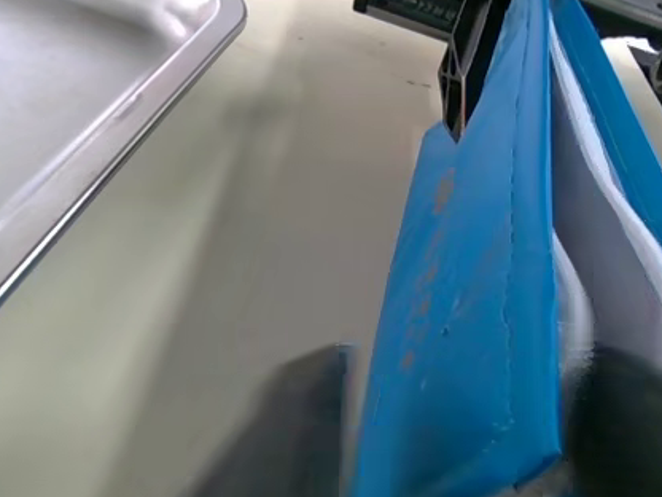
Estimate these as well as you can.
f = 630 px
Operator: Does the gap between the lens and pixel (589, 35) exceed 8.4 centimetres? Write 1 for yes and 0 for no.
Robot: 1
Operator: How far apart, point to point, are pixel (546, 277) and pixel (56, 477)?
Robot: approximately 11.1 centimetres
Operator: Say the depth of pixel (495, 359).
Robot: approximately 8.0 centimetres
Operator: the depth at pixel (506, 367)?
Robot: approximately 7.6 centimetres
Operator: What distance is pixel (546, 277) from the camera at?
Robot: approximately 7.9 centimetres
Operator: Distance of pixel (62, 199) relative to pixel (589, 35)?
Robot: approximately 13.8 centimetres
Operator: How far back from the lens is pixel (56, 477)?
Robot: approximately 13.4 centimetres
